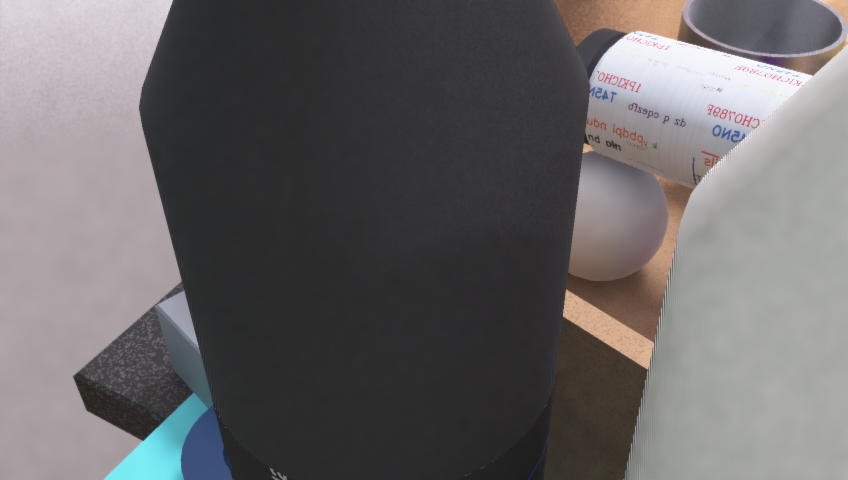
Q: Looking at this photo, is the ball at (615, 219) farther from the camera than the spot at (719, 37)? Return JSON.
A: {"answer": false}
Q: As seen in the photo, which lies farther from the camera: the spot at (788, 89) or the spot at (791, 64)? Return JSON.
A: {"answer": "spot at (791, 64)"}
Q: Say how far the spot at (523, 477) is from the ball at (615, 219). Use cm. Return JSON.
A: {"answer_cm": 22.6}
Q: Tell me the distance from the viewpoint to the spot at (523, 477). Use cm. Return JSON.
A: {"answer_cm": 21.7}
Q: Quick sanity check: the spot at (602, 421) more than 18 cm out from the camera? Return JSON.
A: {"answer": true}
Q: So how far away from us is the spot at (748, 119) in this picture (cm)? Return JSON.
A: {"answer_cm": 36.0}
